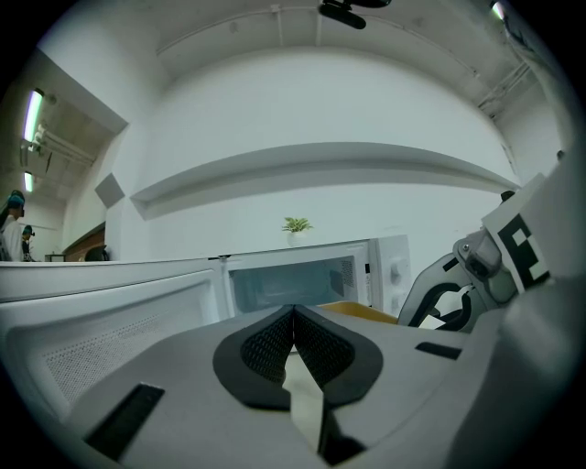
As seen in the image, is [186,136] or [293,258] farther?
[186,136]

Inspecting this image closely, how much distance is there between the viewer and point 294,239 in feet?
1.32

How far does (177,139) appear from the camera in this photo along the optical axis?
63.6 centimetres

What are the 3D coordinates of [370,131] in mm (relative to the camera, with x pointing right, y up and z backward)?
(404, 538, -561)

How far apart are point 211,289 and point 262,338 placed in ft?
0.66

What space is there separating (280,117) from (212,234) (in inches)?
29.03

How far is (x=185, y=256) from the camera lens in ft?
2.37

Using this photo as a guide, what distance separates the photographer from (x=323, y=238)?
692mm

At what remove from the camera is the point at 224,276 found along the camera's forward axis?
0.26m

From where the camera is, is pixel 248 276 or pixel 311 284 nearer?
pixel 248 276

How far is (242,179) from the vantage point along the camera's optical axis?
74.3 centimetres

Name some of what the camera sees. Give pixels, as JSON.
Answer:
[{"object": "container", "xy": [372, 313]}]

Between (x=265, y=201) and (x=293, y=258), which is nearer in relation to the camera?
(x=293, y=258)

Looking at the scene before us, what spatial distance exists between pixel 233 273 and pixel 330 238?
522 mm

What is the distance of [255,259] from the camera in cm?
27.5

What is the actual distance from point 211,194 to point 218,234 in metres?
0.25

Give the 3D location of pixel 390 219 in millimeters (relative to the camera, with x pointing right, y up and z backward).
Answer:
(553, 88, -682)

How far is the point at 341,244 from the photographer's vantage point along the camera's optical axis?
0.968 ft
